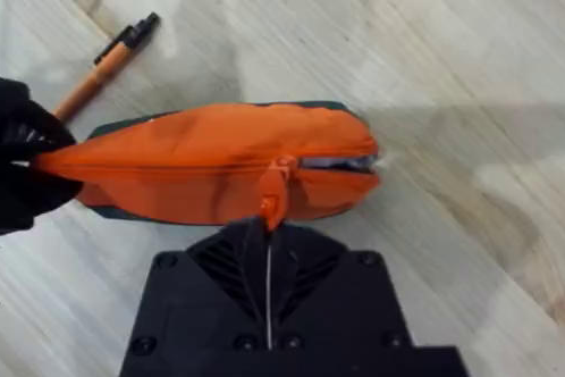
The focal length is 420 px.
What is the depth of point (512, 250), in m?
0.286
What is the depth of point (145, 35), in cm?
31.7
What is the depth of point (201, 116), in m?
0.244
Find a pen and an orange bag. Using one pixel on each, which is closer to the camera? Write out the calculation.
Pen: pixel (117, 52), depth: about 31.9 cm
Orange bag: pixel (212, 164), depth: about 23.4 cm
Compare the depths: 23.4 < 31.9
Closer: orange bag
